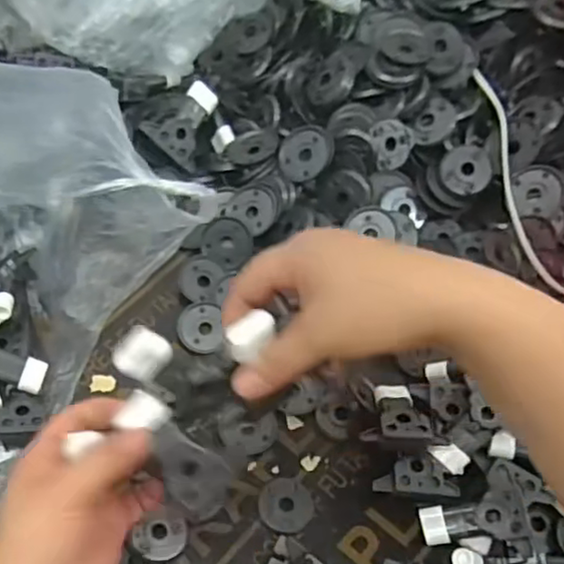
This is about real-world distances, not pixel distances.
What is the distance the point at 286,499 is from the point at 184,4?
0.399 m

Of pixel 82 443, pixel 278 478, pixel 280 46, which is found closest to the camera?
pixel 82 443

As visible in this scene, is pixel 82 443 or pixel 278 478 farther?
pixel 278 478

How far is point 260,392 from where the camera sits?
32.9 cm

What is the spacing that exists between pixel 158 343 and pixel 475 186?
34.9cm

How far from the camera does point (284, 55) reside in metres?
0.635

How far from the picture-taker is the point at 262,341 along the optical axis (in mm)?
332

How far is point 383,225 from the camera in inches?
21.62

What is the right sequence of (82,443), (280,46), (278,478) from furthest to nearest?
(280,46) → (278,478) → (82,443)

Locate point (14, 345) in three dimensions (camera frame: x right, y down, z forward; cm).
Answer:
(-20.0, 4.8, 45.9)

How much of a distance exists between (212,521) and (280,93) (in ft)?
1.191

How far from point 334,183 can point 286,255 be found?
24.5 cm

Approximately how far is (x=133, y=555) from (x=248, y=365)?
17.2 cm

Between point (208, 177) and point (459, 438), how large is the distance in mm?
299

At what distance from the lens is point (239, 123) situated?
606 mm

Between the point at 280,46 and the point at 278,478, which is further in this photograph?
the point at 280,46

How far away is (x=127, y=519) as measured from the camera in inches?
13.70

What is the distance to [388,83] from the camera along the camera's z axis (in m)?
0.579

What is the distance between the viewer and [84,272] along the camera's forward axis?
1.555ft

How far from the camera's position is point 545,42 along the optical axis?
2.081ft

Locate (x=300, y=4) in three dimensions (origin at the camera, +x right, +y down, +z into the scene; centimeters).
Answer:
(0.9, -24.3, 66.3)

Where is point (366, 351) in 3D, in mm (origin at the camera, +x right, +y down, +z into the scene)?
(38, 35, 312)
